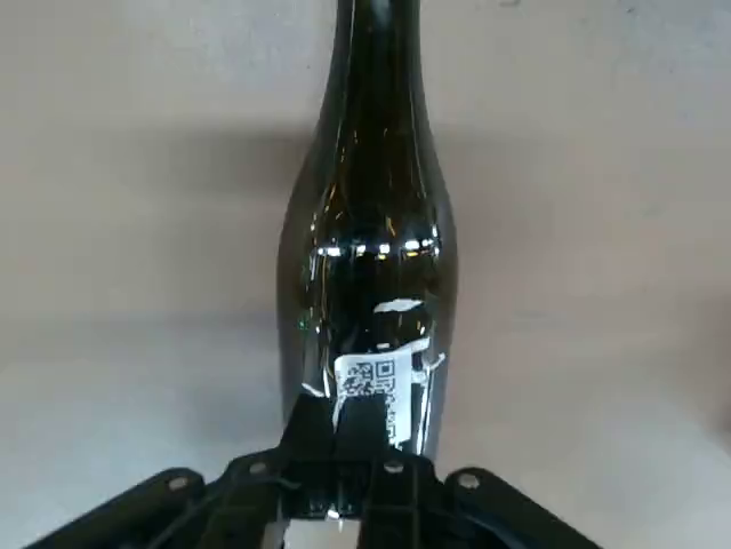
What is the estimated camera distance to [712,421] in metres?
0.34

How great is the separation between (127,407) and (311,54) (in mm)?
232

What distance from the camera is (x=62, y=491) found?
29.3cm

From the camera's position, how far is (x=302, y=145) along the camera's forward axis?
0.22 m

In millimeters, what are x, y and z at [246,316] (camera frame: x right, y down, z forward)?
(-71, 21, 256)

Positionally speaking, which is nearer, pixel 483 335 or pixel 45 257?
pixel 45 257

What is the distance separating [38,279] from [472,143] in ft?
0.79

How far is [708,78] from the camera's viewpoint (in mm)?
232

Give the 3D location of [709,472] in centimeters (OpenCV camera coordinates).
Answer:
(28.4, 16.2, 36.6)

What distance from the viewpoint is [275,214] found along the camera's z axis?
234 mm

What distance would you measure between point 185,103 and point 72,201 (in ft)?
0.25

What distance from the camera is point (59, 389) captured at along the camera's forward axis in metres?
0.26

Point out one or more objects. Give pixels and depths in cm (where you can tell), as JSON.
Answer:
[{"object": "label", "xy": [377, 390]}, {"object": "bottle", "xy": [372, 228], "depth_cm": 17.9}]

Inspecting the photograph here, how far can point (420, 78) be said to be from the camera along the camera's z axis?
0.20 metres

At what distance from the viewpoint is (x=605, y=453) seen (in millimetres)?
341

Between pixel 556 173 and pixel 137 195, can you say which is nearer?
pixel 137 195

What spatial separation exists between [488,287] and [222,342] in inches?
6.40

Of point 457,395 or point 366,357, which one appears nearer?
point 366,357
